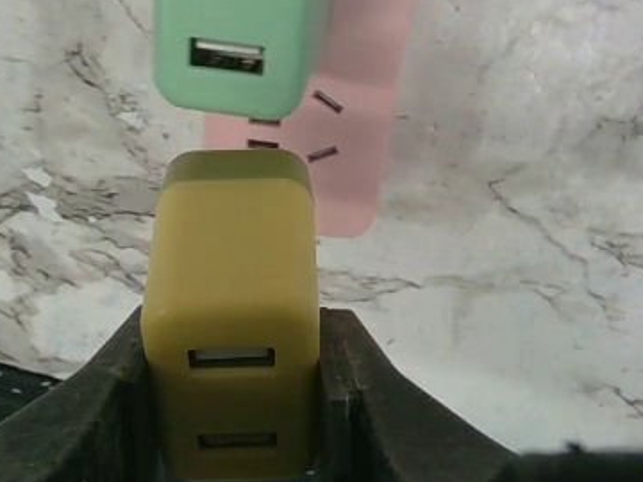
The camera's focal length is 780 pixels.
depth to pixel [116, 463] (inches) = 3.9
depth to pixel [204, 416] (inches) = 4.6
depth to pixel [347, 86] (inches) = 6.9
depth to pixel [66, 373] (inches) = 10.8
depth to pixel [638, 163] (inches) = 8.1
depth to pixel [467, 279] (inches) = 9.2
